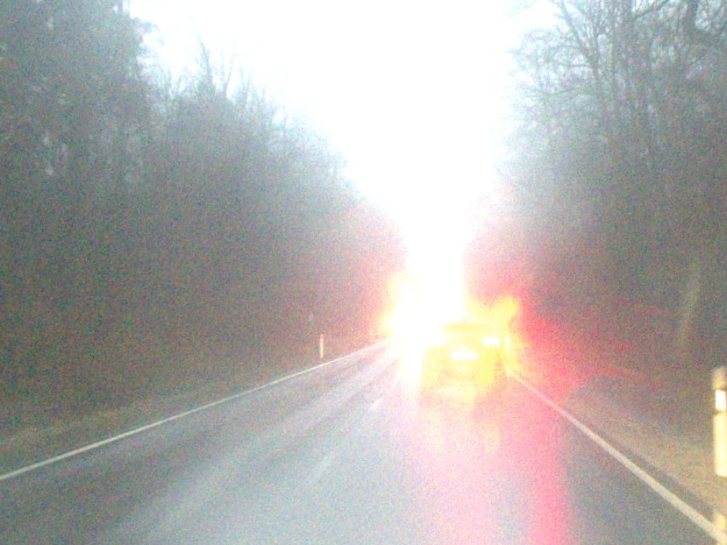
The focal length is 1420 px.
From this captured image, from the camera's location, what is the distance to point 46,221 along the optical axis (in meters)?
39.2

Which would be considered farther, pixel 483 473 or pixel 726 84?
pixel 726 84

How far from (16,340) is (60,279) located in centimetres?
944

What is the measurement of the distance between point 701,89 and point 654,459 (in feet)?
78.9

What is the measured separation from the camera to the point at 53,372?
41.8m

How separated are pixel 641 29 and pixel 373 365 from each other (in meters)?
18.3

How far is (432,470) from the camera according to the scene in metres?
27.4

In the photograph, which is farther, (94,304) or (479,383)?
(94,304)

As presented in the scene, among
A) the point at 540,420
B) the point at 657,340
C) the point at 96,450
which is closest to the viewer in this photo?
the point at 657,340

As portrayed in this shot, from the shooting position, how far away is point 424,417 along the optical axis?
27324mm

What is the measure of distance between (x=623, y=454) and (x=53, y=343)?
2631 cm

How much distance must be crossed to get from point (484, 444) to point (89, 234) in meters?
20.7

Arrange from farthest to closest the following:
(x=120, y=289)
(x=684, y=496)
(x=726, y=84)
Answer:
(x=120, y=289) → (x=726, y=84) → (x=684, y=496)

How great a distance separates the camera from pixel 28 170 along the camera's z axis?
3869 centimetres

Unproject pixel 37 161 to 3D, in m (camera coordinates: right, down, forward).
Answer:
(-8.68, -2.82, 38.98)

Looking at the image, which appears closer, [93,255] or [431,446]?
[431,446]

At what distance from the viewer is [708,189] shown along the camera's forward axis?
38.7 meters

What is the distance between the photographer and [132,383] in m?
46.6

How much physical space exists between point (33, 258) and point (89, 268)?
5221 millimetres

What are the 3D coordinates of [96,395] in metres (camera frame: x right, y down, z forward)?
(-8.31, 3.70, 45.20)

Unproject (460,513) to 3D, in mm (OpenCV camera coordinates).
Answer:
(1891, 4473, 27318)

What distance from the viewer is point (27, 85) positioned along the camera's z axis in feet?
124

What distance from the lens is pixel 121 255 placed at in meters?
49.3
